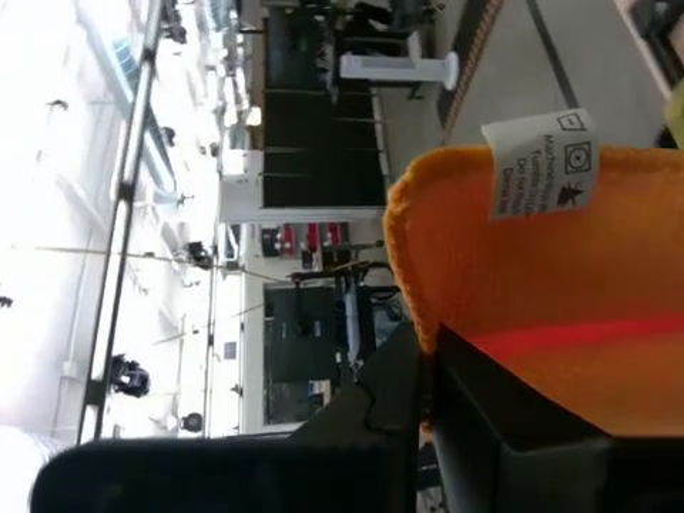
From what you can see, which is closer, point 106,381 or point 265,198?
point 106,381

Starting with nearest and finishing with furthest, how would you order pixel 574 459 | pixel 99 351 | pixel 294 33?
1. pixel 574 459
2. pixel 99 351
3. pixel 294 33

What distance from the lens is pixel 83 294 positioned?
3.400 m

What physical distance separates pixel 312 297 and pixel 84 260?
5.491 feet

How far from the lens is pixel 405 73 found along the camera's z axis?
11.723 ft

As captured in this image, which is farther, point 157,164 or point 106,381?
point 157,164

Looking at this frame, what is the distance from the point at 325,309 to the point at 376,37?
7.842 ft

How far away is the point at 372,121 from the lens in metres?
4.865

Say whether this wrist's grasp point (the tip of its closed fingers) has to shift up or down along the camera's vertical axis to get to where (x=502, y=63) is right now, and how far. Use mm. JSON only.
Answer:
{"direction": "up", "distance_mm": 1217}

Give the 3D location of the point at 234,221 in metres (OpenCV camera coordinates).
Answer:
(-1.018, -0.333, 4.522)

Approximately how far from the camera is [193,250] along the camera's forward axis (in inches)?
174.52

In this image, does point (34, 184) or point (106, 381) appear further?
point (34, 184)

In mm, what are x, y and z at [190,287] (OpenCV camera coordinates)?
(-1393, 285, 4394)

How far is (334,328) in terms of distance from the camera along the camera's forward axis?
3191 mm

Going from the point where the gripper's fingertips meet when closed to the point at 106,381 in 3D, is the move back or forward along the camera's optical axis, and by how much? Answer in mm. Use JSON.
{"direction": "forward", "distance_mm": 2359}

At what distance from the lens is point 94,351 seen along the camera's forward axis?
8.043ft

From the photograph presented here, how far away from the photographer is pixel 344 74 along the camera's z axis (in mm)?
3511

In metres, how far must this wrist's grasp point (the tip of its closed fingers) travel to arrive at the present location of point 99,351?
2.702

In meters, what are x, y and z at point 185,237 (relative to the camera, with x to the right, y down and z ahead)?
(-1.443, -0.178, 4.435)

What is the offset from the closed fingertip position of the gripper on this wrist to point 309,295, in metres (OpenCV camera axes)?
(-0.234, 0.252, 3.129)

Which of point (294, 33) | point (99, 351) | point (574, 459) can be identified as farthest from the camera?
point (294, 33)

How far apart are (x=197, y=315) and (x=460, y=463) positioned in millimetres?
4526

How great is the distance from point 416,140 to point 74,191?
289.1cm

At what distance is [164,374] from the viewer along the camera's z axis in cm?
419.7

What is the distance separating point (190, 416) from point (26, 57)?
297.6cm

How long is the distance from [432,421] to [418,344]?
0.016 meters

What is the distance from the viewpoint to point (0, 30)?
2.869m
